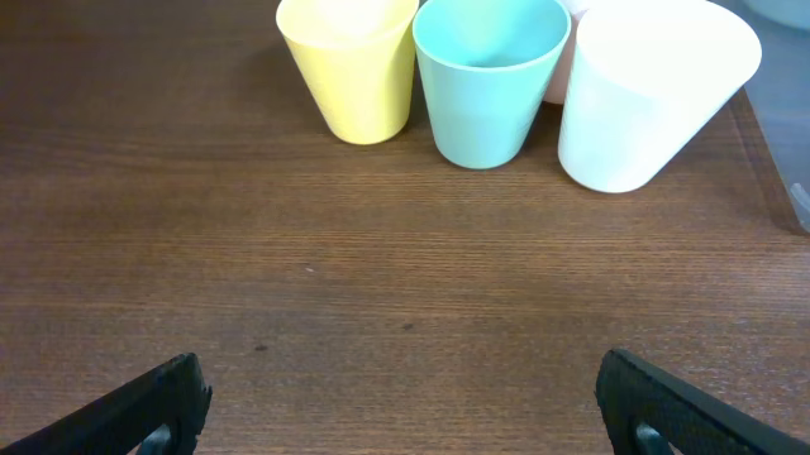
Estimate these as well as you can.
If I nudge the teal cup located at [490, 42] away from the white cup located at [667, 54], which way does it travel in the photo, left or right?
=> left
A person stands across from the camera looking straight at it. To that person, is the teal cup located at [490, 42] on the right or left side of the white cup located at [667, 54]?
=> right
